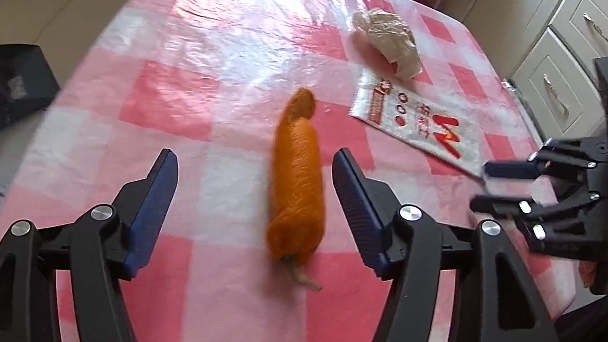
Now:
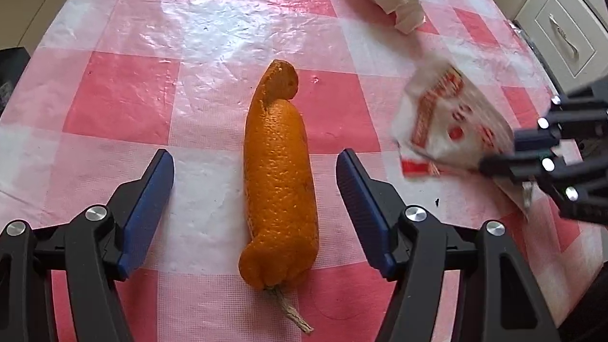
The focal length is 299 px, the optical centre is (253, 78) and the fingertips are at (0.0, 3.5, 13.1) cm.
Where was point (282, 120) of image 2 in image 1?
[304, 131]
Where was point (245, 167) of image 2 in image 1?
[272, 165]
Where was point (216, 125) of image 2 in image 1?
[248, 132]
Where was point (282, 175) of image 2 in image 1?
[303, 169]
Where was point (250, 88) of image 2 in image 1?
[276, 108]
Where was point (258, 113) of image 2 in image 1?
[286, 124]
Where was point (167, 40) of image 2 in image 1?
[210, 61]
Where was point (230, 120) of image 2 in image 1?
[258, 130]
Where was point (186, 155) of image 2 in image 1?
[222, 151]
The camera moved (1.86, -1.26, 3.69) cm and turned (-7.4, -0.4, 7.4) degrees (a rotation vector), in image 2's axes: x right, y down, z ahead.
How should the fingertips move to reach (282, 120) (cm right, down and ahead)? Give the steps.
Same point in image 1: (304, 131)
Lens distortion: small
With the camera's turn undone = (304, 131) rotated by (7.4, 0.4, -7.4) degrees = (309, 85)
Disparity in y = 85 - 120 = -35 px
Pixels from centre = 85 - 78 = 7 px
Depth = (focal length · move down - pixels from centre · move ahead) / disparity = (299 · (-1.26) - 7 · 3.69) / (-35) = (-376.74 - 25.83) / (-35) = -402.57 / (-35) = 11.5 cm
Right of the camera = (x - centre x) · depth / focal length = (282 - 253) · 11.5 / 299 = 1.1 cm
Down from the camera = (y - centre y) · depth / focal length = (120 - 78) · 11.5 / 299 = 1.6 cm
From the fingertips = (right, down, depth) - fingertips = (1.1, 1.6, 11.5) - (0.0, 3.5, 13.1) = (1.1, -1.9, -1.6) cm
Would closing now pinch that exact spot? no
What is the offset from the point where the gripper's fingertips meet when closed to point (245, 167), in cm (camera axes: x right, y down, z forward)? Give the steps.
Same point in image 1: (272, 165)
Lens distortion: small
With the camera's turn undone = (272, 165) rotated by (7.4, 0.4, -7.4) degrees = (282, 121)
Disparity in y = 121 - 167 = -46 px
Pixels from centre = 121 - 78 = 43 px
Depth = (focal length · move down - pixels from centre · move ahead) / disparity = (299 · (-1.26) - 43 · 3.69) / (-46) = (-376.74 - 158.67) / (-46) = -535.41 / (-46) = 11.6 cm
Right of the camera = (x - centre x) · depth / focal length = (245 - 253) · 11.6 / 299 = -0.3 cm
Down from the camera = (y - centre y) · depth / focal length = (167 - 78) · 11.6 / 299 = 3.5 cm
From the fingertips = (right, down, depth) - fingertips = (-0.3, 3.5, 11.6) - (0.0, 3.5, 13.1) = (-0.3, 0.0, -1.5) cm
Would closing now pinch that exact spot? yes
